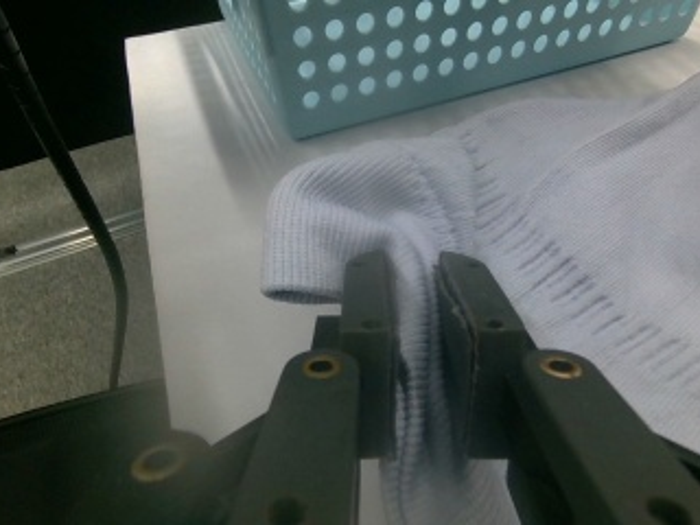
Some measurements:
Prompt: Quick one: depth of the ribbed hem @ (344, 232)? Reply in plain English.
Response: From the viewpoint of this photo, the ribbed hem @ (344, 232) is 120 millimeters away.

Prompt: What is the direct line distance between the spot at (154, 348) and the spot at (27, 206)? Reply in plain English.
Response: The 3D distance between the spot at (154, 348) and the spot at (27, 206) comes to 720 millimeters.

Prompt: Checking: how far is the spot at (206, 272) from my camera right now? Reply in plain English.
Response: The photo places the spot at (206, 272) at a depth of 197 millimeters.

Prompt: Depth to the spot at (685, 285), please. Reply in plain English.
Response: The spot at (685, 285) is at a depth of 171 millimeters.

Prompt: How far from the camera would you say the spot at (27, 206) is? Reply in plain English.
Response: Along the camera's viewing axis, the spot at (27, 206) is 1405 millimeters out.

Prompt: Distance from camera to the spot at (620, 224): does it exceed 400 millimeters? Reply YES or NO.
Response: NO

